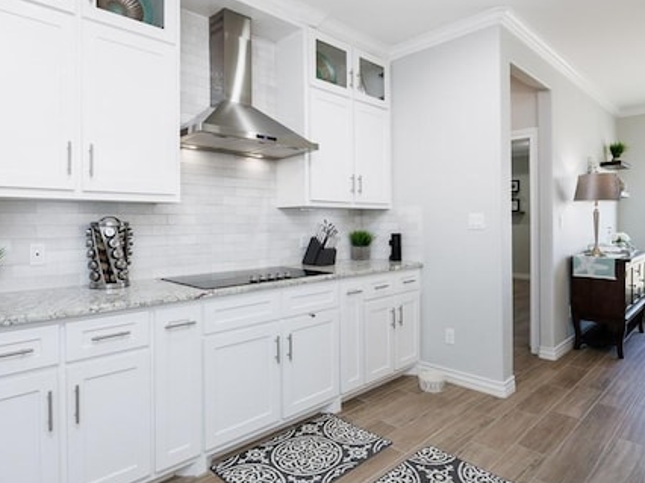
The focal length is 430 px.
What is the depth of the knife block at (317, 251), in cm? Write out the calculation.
Endpoints: (305, 251), (336, 251)
True size ≈ 23.8 cm
Size in pixels = 336 − 305 = 31 px
Depth = focal length × true size ÷ size in pixels = 430 × 23.8 ÷ 31 = 330.1 cm
